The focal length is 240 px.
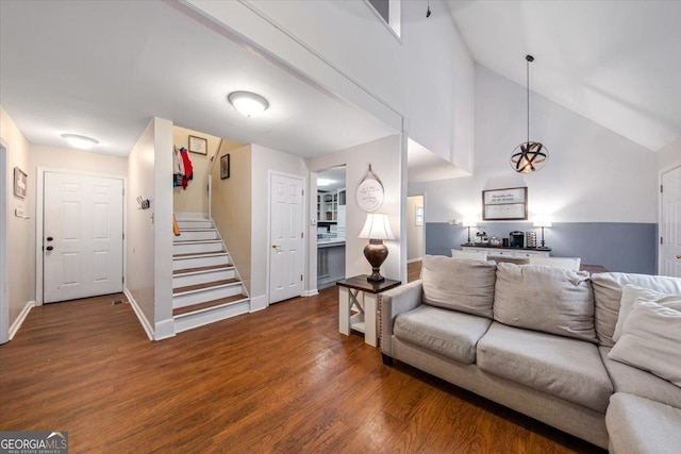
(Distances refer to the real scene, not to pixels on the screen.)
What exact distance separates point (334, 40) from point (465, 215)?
4592 mm

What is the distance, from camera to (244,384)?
1.86m

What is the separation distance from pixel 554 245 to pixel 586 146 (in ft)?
5.84

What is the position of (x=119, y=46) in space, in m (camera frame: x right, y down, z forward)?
(-1.40, -1.15, 1.55)

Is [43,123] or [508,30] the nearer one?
[43,123]

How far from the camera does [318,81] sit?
1932mm

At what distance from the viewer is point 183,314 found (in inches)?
108

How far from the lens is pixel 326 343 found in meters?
2.48

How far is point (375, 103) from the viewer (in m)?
2.52

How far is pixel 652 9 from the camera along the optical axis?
1.94m

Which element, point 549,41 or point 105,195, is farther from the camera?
point 105,195

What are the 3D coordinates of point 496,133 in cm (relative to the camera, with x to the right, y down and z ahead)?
(324, -195, 509)

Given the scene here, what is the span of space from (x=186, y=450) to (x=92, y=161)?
4.56 m

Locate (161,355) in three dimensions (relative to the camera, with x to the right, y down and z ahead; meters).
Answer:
(-1.65, 1.18, 2.25)

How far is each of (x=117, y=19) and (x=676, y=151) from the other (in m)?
5.68

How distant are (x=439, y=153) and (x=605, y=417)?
3.49 meters

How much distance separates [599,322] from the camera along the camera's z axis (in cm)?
161

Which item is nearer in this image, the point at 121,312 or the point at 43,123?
the point at 43,123

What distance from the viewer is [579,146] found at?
14.1 ft

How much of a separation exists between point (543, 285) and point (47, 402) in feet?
11.6

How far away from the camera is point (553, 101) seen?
4.47m

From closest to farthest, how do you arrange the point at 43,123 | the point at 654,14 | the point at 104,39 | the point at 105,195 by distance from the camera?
the point at 104,39
the point at 654,14
the point at 43,123
the point at 105,195

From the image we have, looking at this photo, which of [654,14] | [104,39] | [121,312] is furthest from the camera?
[121,312]
